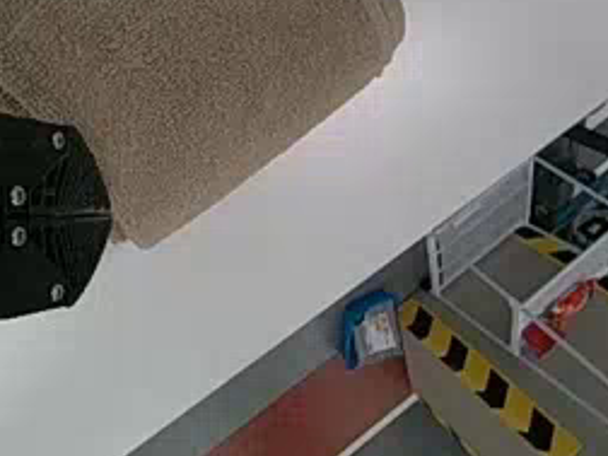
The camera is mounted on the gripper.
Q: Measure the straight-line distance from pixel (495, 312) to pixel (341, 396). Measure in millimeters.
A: 790
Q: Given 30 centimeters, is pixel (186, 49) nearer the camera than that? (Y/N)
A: Y
